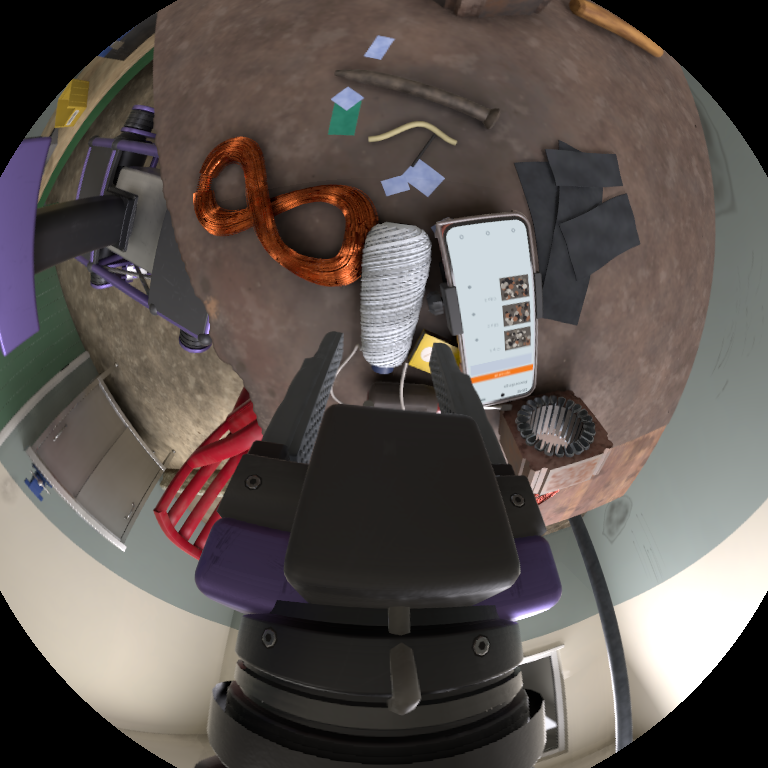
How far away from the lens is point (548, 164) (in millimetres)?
139

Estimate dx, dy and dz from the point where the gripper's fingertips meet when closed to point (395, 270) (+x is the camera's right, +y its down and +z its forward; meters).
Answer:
(0.006, -0.053, -0.004)

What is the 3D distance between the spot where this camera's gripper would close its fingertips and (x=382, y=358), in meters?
0.044

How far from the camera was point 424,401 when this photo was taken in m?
0.243

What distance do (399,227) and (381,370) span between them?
120 mm

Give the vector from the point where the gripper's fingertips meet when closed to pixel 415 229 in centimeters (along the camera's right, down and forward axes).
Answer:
(1.9, -8.2, -1.1)

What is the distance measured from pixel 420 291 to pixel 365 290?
0.132 feet

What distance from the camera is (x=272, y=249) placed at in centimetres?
17.5

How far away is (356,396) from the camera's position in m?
0.281

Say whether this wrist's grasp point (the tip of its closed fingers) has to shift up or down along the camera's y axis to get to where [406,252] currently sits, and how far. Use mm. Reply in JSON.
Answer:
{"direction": "up", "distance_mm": 63}

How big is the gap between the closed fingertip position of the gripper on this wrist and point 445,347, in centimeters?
3.7

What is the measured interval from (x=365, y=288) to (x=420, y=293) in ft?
0.133

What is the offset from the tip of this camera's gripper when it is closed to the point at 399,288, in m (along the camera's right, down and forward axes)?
(0.009, -0.043, 0.005)

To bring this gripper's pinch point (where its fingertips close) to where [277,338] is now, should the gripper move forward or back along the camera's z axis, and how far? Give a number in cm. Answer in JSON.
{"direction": "forward", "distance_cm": 7.7}

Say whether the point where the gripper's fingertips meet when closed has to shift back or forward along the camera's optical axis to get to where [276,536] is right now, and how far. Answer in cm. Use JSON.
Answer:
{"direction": "back", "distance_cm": 12.2}

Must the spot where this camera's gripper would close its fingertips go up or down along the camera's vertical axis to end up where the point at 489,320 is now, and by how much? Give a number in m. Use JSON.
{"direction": "up", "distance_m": 0.027}

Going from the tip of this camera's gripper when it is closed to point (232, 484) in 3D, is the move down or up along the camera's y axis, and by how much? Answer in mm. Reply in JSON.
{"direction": "down", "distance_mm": 47}

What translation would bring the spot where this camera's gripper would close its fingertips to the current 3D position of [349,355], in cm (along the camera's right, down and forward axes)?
(-3.5, -0.5, 8.5)

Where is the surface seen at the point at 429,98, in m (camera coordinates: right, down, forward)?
(0.035, -0.220, 0.113)

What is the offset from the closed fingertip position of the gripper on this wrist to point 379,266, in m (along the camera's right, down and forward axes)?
(-0.005, -0.056, -0.002)
